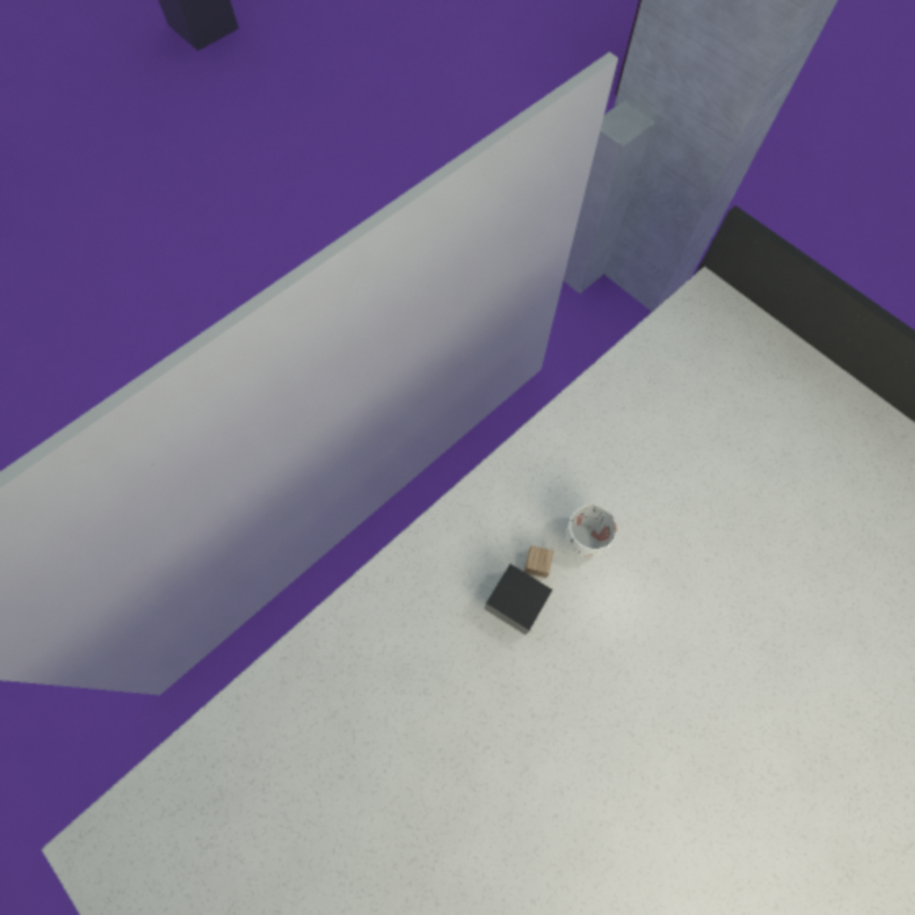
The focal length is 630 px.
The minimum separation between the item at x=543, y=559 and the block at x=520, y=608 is 0.01 m.
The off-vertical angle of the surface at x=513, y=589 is 90°.
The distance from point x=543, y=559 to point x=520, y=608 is 0.09 m.
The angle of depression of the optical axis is 67°.
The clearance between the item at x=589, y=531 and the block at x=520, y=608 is 0.07 m.
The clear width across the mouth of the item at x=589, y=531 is 0.07 m.
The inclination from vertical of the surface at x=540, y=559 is 89°.
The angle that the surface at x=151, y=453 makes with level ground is 90°.
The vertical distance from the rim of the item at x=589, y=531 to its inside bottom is 0.08 m.
